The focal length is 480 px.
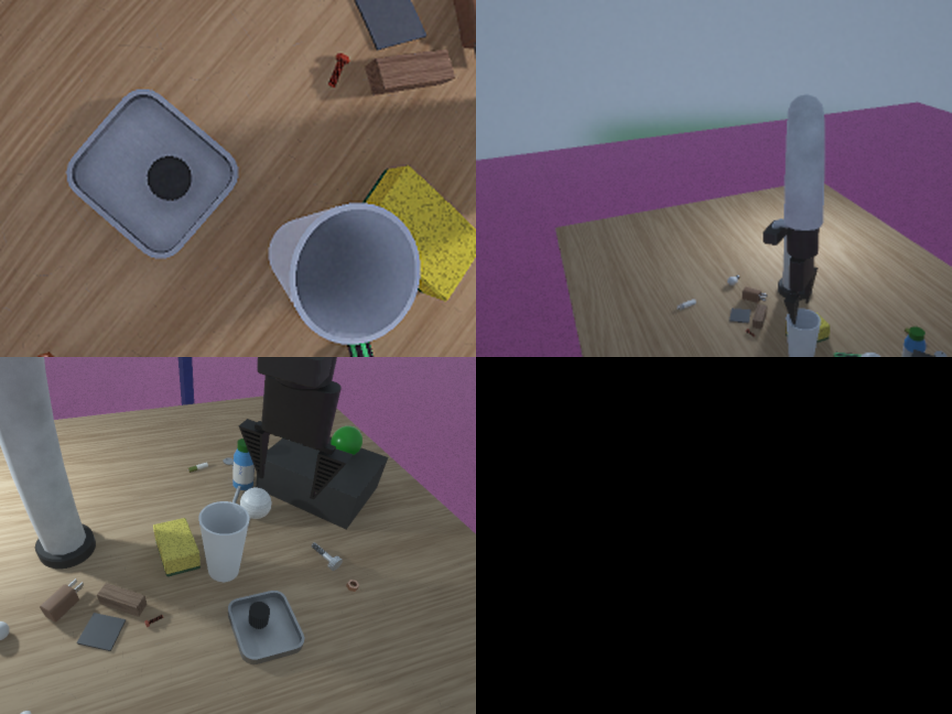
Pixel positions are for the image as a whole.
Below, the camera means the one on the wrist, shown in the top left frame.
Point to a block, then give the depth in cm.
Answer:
(409, 71), 33.6 cm

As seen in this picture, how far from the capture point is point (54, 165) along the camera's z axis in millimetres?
325

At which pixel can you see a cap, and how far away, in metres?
(169, 177), 0.306 metres

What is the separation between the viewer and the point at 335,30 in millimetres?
355

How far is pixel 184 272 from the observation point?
33.1 cm

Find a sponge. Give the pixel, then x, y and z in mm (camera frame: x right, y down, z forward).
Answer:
(430,229), at (133, 32, 314)

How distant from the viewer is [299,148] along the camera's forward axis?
13.63 inches

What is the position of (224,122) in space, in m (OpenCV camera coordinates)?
(-0.009, -0.040, 0.341)

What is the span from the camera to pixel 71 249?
0.323 metres

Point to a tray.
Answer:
[126,162]

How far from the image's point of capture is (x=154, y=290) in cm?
32.8

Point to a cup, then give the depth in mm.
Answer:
(347, 270), 310 mm

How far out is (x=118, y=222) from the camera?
1.041 feet

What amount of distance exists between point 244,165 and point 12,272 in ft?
0.606

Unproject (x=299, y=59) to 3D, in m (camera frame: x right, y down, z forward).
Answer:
(0.047, -0.089, 0.350)

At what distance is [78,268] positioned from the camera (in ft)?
1.059
